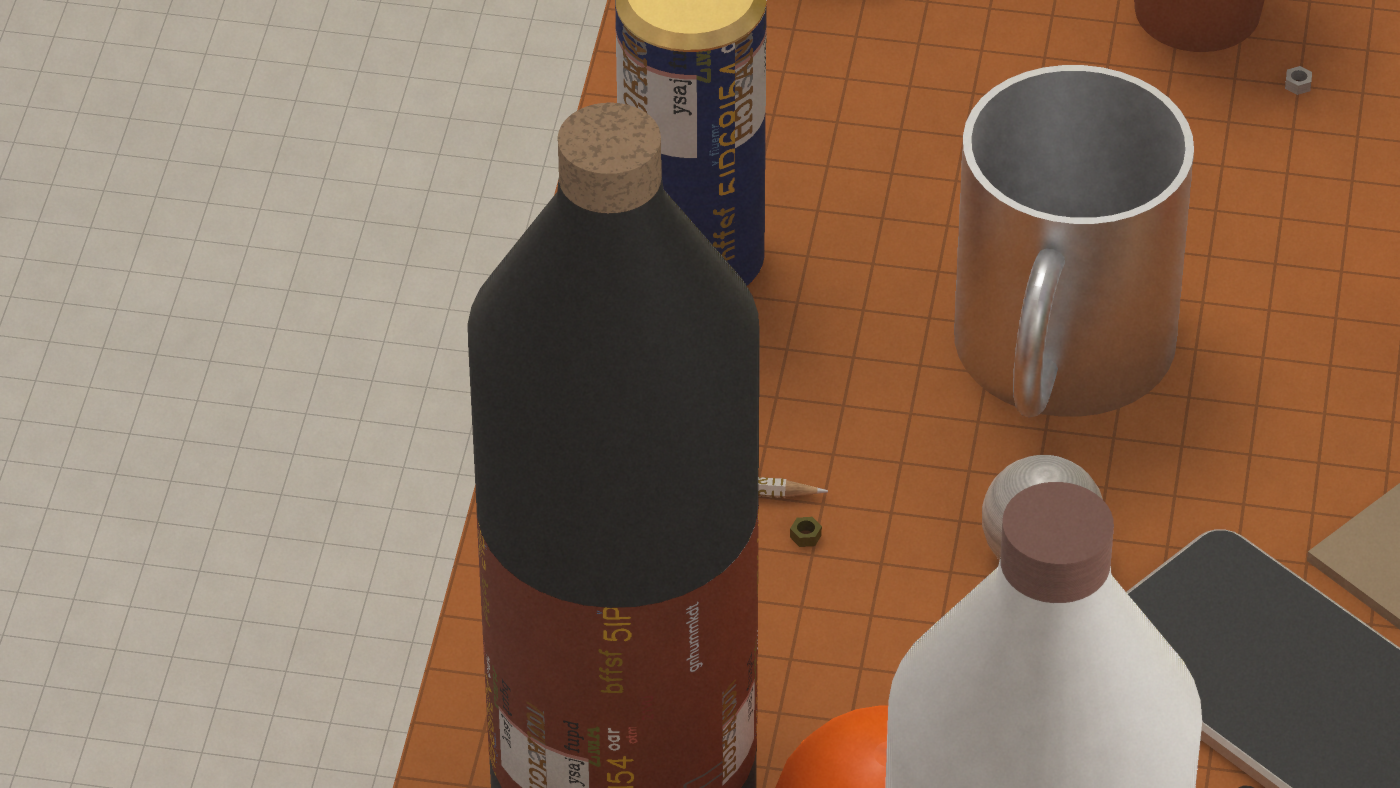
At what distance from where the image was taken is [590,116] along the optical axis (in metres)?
1.499

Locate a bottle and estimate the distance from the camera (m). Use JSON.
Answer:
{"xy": [617, 483], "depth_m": 1.535}

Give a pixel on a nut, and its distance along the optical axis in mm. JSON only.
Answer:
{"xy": [1301, 84], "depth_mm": 1957}

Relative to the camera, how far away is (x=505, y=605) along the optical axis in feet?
5.250

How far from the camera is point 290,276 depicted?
9.444ft

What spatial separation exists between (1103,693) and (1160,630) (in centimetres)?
36.1

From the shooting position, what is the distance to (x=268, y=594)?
2715 mm

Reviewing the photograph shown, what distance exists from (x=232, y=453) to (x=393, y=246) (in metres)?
0.178

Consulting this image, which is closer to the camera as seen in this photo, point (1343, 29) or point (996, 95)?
point (996, 95)

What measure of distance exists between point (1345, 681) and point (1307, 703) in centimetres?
1.7

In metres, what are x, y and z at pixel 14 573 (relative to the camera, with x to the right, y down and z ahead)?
(-0.363, 0.095, 2.726)

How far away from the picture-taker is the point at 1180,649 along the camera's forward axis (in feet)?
5.764

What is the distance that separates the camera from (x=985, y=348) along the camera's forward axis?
72.41 inches

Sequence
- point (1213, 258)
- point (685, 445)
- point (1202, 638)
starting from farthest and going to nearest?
point (1213, 258)
point (1202, 638)
point (685, 445)

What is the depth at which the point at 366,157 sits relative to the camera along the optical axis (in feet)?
9.661

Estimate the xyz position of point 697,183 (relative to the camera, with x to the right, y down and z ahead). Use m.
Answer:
(-0.001, -0.075, 1.833)

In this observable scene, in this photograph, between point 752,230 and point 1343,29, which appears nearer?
point 752,230

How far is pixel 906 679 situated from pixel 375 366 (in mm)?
1411

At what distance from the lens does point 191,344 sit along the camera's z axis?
2842mm
